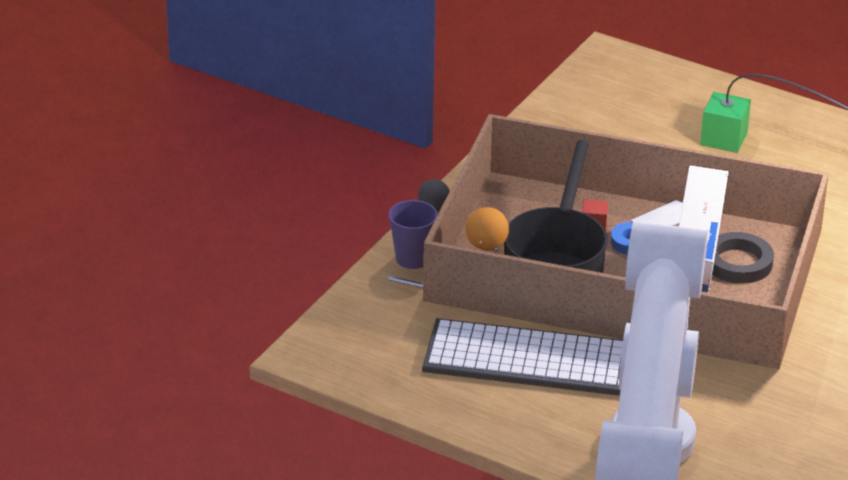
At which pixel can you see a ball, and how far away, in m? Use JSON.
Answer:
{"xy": [433, 193], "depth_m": 4.562}

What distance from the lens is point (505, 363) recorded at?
4.24m

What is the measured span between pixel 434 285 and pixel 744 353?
0.52 m

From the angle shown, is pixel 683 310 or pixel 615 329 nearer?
pixel 683 310

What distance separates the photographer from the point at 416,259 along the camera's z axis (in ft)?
14.60

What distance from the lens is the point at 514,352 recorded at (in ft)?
13.99

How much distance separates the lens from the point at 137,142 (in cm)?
616.7

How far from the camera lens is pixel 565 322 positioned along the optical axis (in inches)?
170.58

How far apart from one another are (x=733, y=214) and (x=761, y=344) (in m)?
0.41

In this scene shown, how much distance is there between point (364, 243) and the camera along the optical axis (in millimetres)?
5858

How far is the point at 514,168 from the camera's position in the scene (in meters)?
4.67

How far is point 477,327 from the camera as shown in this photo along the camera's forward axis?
431.2 centimetres

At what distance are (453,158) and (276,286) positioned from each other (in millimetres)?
630

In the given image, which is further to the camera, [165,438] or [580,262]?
[165,438]

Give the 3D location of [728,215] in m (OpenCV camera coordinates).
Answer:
(0.530, -0.043, 4.597)

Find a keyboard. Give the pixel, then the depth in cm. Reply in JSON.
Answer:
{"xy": [524, 356], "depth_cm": 425.2}

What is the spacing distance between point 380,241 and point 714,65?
84.10 inches

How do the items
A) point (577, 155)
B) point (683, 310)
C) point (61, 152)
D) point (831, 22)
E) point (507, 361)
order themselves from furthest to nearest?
point (831, 22) → point (61, 152) → point (577, 155) → point (507, 361) → point (683, 310)

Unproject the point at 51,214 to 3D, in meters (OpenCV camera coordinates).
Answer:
(-0.836, -0.057, 5.932)
